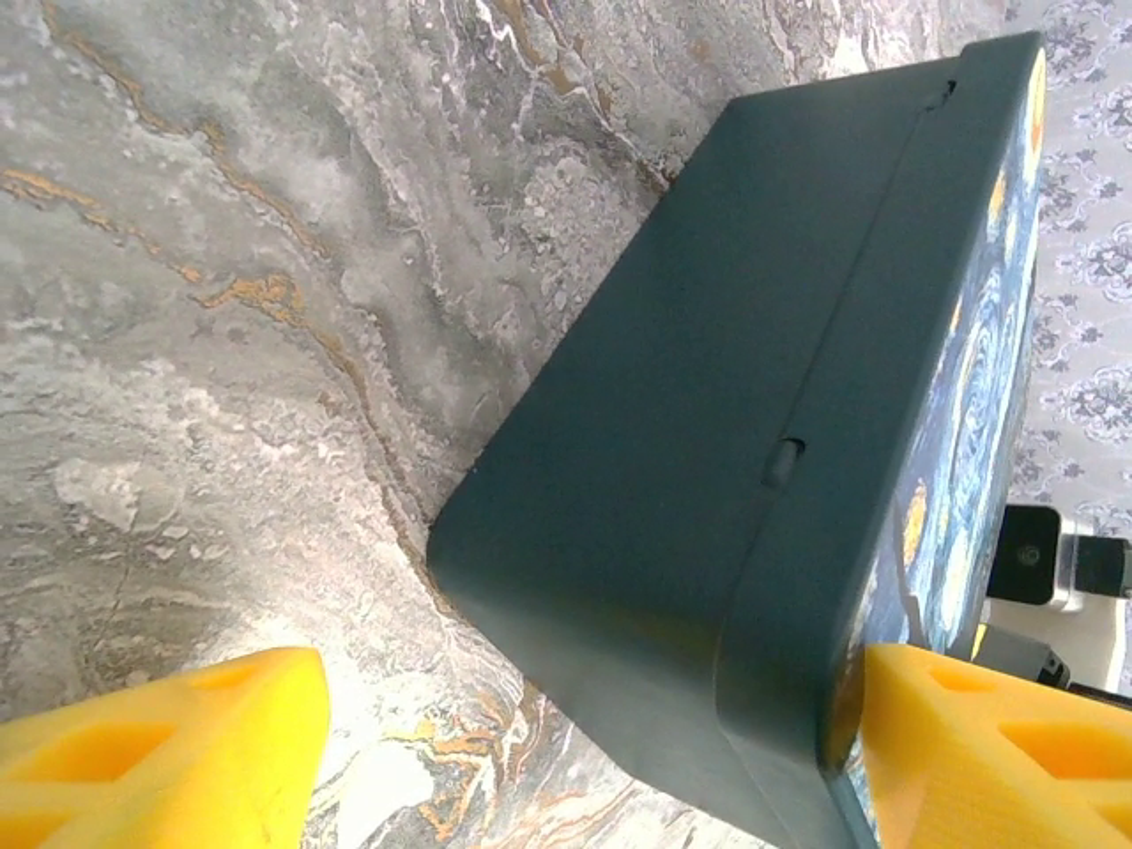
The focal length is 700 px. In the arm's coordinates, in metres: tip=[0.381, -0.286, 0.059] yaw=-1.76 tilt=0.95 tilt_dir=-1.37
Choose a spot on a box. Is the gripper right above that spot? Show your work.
Box: pixel (708, 443)
Spot straight below the gripper: (584, 686)
Offset right in the image ≈ 0.026 m
Offset up in the image ≈ 0.030 m
Image right, in the arm's axes = (cos(yaw), sin(yaw)) = (cos(-1.76), sin(-1.76)) = (-0.188, -0.982)
Image up, in the arm's axes = (-sin(yaw), cos(yaw)) = (0.982, -0.188)
Move = offset right × image right + offset up × image up = 0.026 × (-0.188, -0.982) + 0.030 × (0.982, -0.188) = (0.025, -0.031) m
Target = tip + move = (0.381, -0.286) + (0.025, -0.031) = (0.406, -0.317) m
Length of the move = √(0.025² + (-0.031)²) = 0.040 m
Lined up (within 0.02 m)? 0.040 ≥ 0.02, so no
